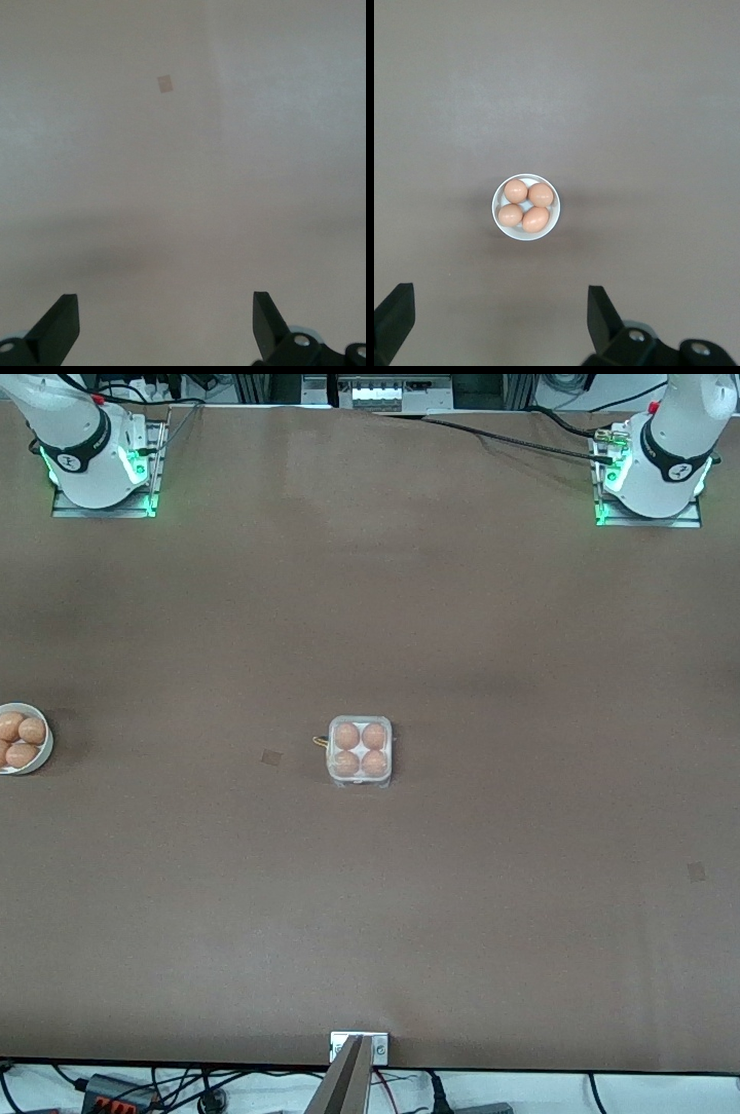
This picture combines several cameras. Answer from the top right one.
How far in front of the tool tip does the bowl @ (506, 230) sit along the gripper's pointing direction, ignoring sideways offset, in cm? 35.8 cm
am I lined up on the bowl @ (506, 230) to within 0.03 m Nope
